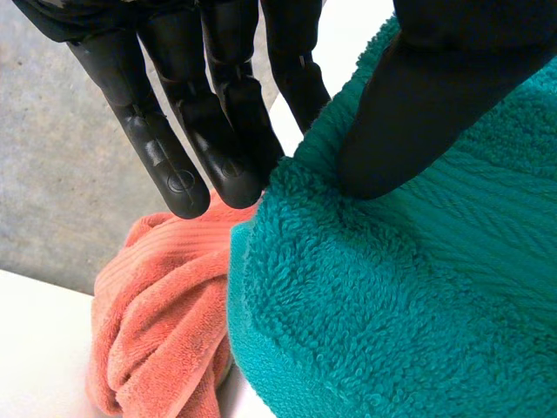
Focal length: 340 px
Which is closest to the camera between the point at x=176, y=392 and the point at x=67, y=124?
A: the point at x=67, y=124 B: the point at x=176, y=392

B

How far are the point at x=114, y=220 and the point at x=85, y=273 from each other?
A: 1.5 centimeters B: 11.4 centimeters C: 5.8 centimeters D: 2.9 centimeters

B

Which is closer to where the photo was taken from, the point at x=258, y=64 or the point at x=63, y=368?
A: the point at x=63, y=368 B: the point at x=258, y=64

A

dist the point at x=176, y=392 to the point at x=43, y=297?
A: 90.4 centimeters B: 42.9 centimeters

B

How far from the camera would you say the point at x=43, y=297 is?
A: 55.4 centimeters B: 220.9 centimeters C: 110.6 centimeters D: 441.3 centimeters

A

